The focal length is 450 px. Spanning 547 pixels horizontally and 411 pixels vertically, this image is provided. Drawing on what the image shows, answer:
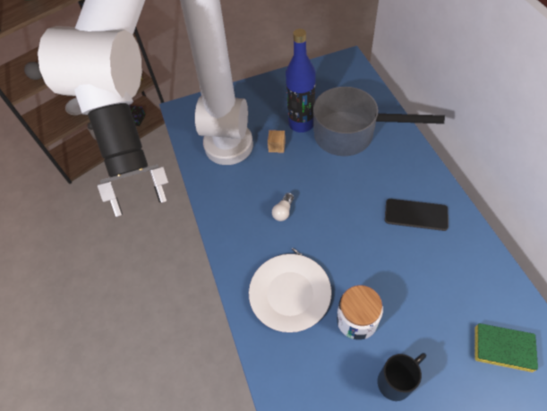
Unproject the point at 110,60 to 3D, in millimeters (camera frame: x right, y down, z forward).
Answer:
(-233, -208, 647)

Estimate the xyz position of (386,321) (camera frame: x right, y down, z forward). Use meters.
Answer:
(0.245, 0.252, 0.965)

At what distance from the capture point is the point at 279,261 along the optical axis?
1.045 m

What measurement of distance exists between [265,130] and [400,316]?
631 millimetres

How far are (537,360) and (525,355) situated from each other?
0.022 metres

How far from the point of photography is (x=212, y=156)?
1208 millimetres

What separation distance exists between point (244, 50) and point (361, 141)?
181.6 centimetres

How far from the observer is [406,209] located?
3.615 ft

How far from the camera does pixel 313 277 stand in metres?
1.022

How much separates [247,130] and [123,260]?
1.096m

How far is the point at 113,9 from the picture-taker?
671 mm

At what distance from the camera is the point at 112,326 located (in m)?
1.875

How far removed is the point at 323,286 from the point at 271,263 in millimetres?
132

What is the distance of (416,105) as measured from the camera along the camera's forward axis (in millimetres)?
1347

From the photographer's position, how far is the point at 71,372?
5.860 ft

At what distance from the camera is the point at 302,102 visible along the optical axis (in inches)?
46.17

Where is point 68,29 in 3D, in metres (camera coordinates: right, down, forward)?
(-0.303, -0.260, 0.670)
